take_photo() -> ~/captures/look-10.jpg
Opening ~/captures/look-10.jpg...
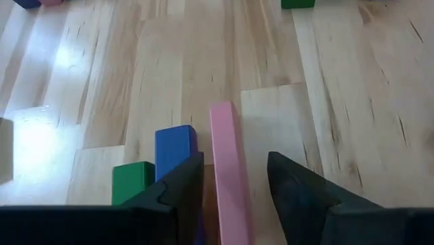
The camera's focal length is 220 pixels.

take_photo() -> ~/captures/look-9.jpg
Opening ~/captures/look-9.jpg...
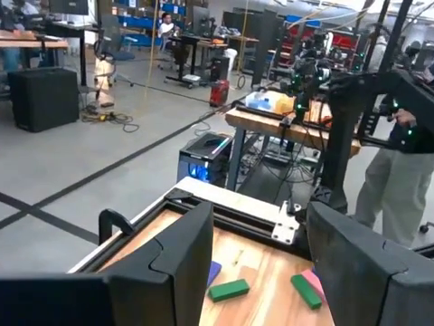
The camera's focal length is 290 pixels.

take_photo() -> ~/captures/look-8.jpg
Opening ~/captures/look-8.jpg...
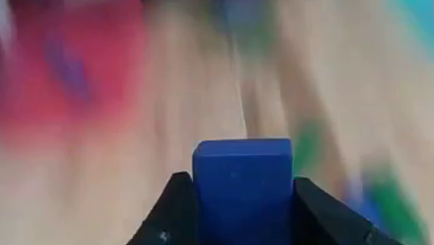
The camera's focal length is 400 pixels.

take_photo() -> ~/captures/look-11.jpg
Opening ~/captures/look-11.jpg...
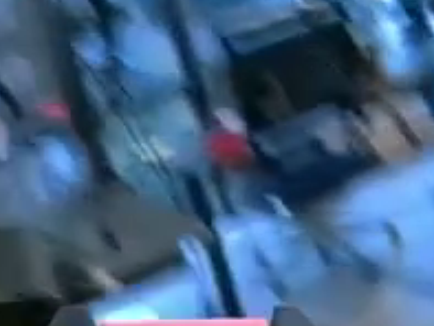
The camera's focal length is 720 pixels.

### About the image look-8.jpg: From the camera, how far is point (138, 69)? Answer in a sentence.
The distance between the lens and point (138, 69) is 55.4 centimeters.

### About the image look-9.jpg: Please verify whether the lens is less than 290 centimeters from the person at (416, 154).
Yes.

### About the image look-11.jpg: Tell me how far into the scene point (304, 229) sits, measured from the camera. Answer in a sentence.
By my estimate, point (304, 229) is 337.1 centimeters from the camera.

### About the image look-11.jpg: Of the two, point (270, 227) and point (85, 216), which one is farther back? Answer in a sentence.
Of point (270, 227) and point (85, 216), the one farther from the camera is point (270, 227).

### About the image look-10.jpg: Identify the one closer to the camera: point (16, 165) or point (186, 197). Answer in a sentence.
Point (16, 165) and point (186, 197) differ in depth, and the closer of them is point (186, 197).

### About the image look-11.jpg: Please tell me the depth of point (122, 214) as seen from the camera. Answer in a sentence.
The distance between the lens and point (122, 214) is 122.3 centimeters.

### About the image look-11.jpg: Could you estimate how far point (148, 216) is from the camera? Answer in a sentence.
The estimated depth of point (148, 216) from the camera is 117.6 centimeters.

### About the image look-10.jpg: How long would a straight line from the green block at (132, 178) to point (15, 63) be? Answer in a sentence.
Going straight from the green block at (132, 178) to point (15, 63) covers 20.6 centimeters.

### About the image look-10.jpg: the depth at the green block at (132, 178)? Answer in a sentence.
The picture puts the green block at (132, 178) at a depth of 13.7 centimeters.

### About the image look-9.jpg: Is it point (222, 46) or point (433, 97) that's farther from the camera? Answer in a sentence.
Of point (222, 46) and point (433, 97), the one sitting further away is point (222, 46).

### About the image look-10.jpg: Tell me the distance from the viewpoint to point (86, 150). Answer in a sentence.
Point (86, 150) lies at roughly 16.8 centimeters from the camera.

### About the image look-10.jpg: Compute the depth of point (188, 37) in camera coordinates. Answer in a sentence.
The camera is separated from point (188, 37) by 18.3 centimeters.

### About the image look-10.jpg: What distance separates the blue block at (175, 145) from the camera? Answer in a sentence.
The depth at the blue block at (175, 145) is 13.7 centimeters.

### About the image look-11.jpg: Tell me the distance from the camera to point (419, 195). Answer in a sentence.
From the lens, point (419, 195) is about 384.3 centimeters away.

